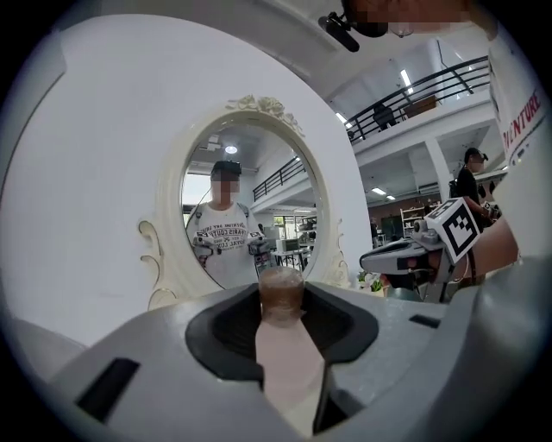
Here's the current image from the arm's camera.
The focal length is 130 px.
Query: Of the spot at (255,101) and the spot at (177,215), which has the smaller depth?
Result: the spot at (177,215)
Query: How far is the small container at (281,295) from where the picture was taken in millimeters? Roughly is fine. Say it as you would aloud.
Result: eighty-three millimetres
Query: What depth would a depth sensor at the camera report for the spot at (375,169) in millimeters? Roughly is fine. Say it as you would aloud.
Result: two thousand eight hundred seventeen millimetres
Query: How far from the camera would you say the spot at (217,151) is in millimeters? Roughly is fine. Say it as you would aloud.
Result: three hundred thirteen millimetres
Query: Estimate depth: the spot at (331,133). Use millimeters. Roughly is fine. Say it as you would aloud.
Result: six hundred eighty-one millimetres
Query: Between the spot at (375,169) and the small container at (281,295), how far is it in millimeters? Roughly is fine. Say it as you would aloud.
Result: four thousand seven millimetres
